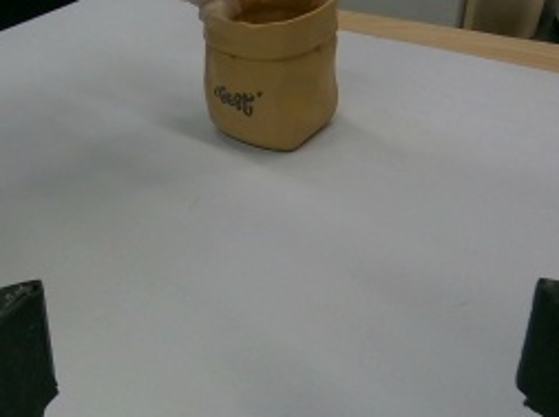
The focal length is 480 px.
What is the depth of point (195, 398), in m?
0.18
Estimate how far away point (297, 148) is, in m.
0.30
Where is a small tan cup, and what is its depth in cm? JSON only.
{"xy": [270, 87], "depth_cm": 26.6}
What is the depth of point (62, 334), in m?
0.21
